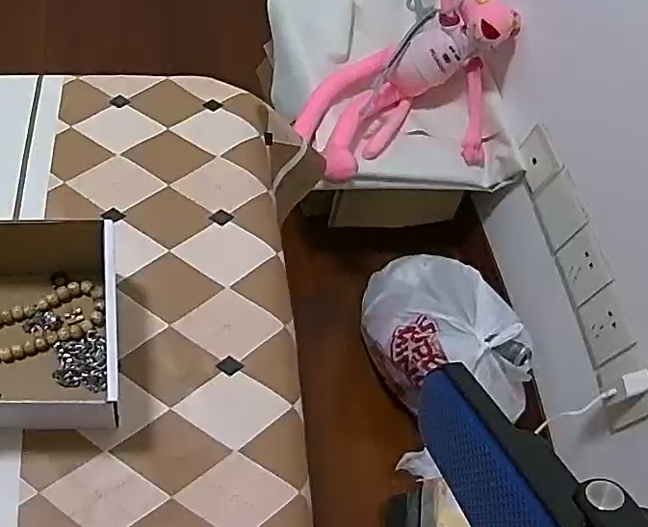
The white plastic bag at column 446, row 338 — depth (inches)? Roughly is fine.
30
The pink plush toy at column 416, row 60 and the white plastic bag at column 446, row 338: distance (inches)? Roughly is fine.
17
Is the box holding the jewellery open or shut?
Open
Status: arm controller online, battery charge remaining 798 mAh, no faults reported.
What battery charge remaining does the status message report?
The status message reports 798 mAh of battery charge remaining.
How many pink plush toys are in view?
One
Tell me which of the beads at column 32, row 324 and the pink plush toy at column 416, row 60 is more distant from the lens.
pink plush toy
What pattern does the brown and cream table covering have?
Diamond checks
